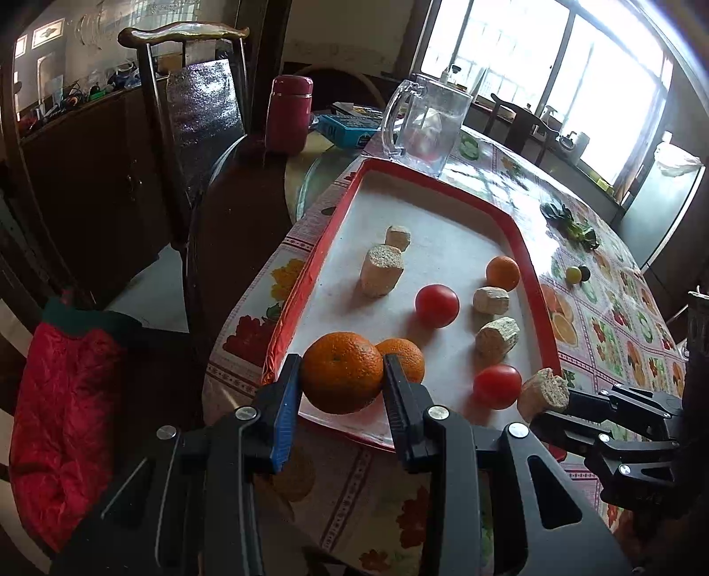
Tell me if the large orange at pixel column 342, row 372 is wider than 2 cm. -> yes
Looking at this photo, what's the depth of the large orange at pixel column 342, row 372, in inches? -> Somewhere near 4.0 in.
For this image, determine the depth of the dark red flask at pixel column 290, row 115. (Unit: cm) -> About 35.4 cm.
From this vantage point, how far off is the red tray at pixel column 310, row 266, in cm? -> Approximately 16.8 cm.
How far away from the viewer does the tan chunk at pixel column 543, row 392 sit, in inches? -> The camera is 4.6 in from the tan chunk at pixel column 543, row 392.
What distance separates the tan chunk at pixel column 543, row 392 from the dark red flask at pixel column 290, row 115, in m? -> That's roughly 0.449 m.
